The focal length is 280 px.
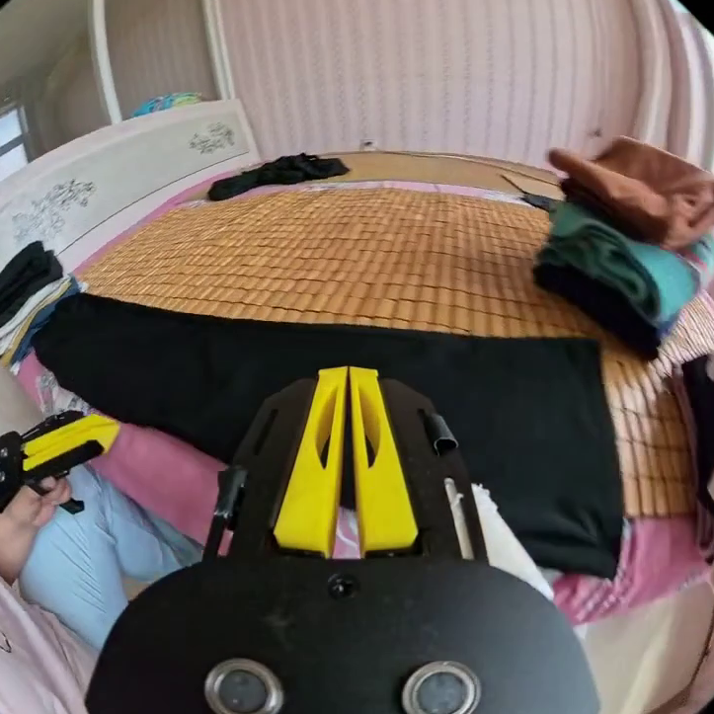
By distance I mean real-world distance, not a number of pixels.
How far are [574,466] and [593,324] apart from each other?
257 millimetres

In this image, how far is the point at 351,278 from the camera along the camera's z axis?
439 millimetres

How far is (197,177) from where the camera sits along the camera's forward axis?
1237 millimetres

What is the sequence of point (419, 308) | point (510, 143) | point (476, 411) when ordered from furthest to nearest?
1. point (510, 143)
2. point (419, 308)
3. point (476, 411)

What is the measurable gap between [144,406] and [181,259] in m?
0.463

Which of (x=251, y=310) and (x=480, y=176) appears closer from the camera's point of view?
(x=251, y=310)

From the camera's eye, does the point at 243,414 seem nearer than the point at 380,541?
No

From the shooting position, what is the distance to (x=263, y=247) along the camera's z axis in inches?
21.99

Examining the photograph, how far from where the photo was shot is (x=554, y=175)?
1.213 meters

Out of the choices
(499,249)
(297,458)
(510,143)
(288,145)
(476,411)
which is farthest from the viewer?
(288,145)

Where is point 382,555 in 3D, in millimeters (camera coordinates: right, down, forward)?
(6, 45, 54)

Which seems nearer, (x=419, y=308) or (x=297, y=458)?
(x=297, y=458)

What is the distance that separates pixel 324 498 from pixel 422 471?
0.090 ft

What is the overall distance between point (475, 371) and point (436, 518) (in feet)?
0.786

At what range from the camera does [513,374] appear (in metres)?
0.267

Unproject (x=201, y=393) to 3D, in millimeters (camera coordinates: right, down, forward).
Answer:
(-173, 39, 279)

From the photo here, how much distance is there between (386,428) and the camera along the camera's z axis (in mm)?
85

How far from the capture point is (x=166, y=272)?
1.768 ft

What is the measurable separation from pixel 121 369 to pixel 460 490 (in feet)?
1.430

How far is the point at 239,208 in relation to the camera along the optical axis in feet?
2.664

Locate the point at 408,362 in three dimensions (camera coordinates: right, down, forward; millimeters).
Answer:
(54, 6, 289)

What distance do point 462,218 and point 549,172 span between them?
138.7 cm

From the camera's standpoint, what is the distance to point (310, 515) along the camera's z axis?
60 millimetres
